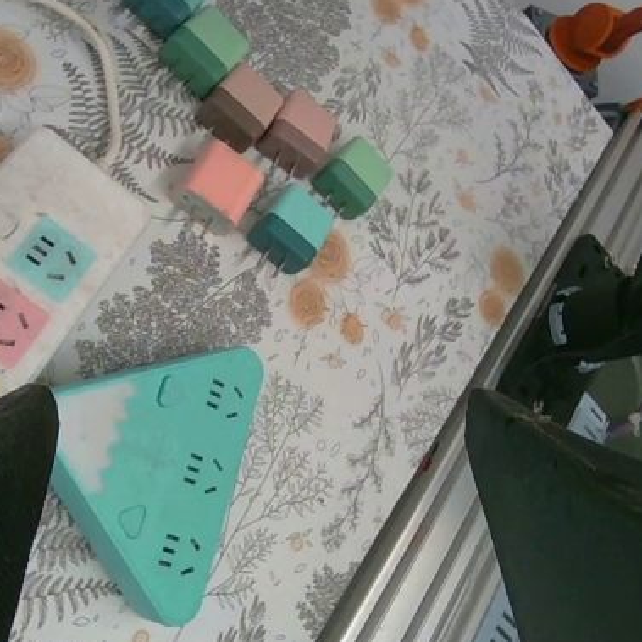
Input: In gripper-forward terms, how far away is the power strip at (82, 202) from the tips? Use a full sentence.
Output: The axial distance from the jaws to the power strip at (82, 202) is 7.5 inches.
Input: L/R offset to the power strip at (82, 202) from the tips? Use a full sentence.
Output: To line the gripper up with the power strip at (82, 202), it needs to move 3.7 inches left.
